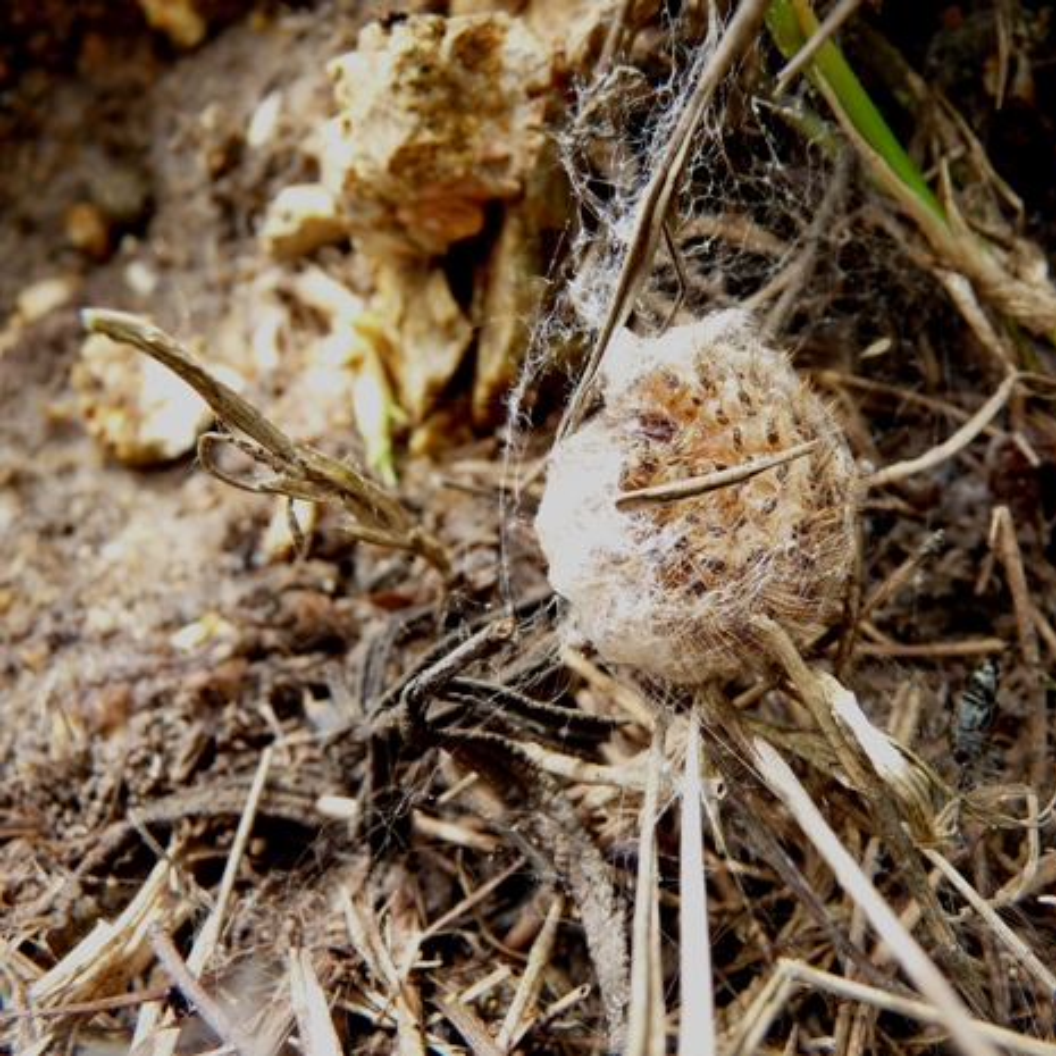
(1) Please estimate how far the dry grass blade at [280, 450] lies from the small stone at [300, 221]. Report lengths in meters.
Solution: 0.026 m
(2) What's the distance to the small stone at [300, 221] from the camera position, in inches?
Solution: 3.3 in
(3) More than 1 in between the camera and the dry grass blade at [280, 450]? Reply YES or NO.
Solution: YES
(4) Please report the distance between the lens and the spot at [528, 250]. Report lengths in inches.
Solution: 3.0 in
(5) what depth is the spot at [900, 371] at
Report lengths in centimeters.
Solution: 7.9 cm
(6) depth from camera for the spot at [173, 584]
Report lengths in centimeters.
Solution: 7.9 cm
